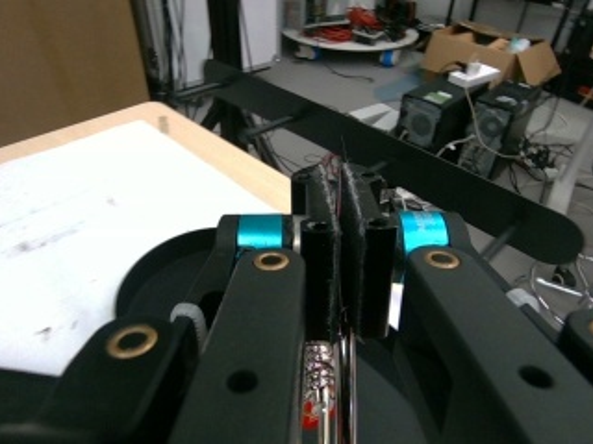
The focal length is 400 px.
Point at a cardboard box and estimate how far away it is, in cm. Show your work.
Pixel: (467, 41)
Opposite edges: (428, 45), (556, 64)
Size in the image = sqrt((556 - 428)^2 + (64 - 45)^2) = 129 px
True size: about 72.4 cm
Depth = focal length * true size / size in the image = 400 * 72.4 / 129 = 224.5 cm
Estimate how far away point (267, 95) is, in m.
0.251
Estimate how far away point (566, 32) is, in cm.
243.9
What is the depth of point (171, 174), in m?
0.513
